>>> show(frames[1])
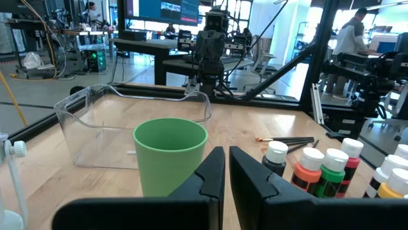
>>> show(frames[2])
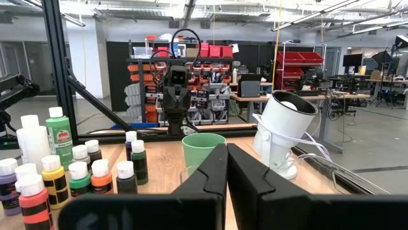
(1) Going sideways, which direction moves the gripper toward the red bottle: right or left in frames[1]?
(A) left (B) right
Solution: (B) right
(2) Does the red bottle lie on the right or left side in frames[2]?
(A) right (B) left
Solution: (B) left
